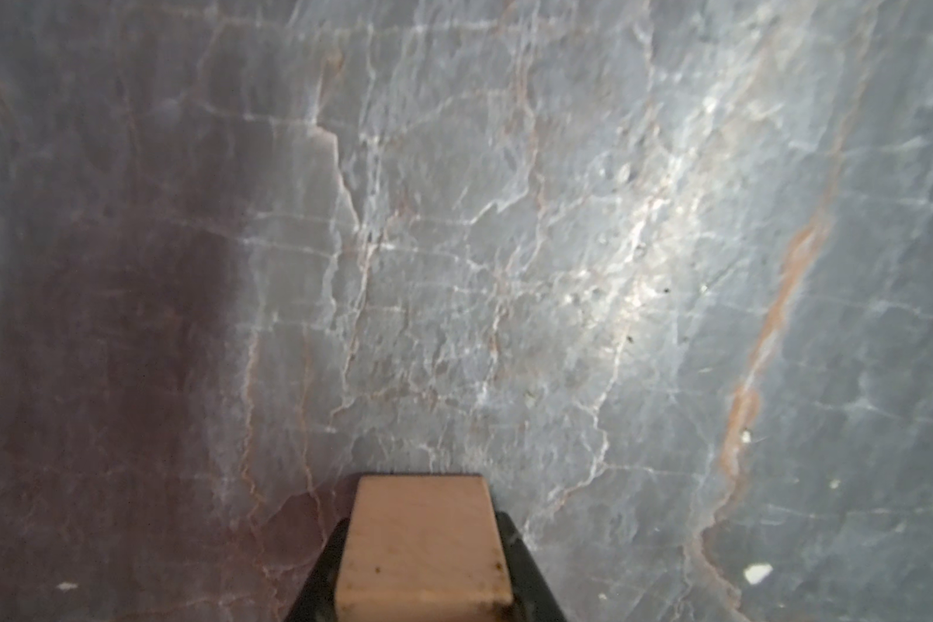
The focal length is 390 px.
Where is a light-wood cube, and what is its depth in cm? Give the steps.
Pixel: (423, 584)
Endpoints: (339, 571), (507, 571)
Apparent size = 507 - 339 = 168 px
Actual size ≈ 3.0 cm
Distance = focal length * actual size / apparent size = 390 * 3.0 / 168 = 7.0 cm
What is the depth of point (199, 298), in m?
0.085
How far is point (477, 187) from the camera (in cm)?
7.7
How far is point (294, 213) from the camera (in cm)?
8.0
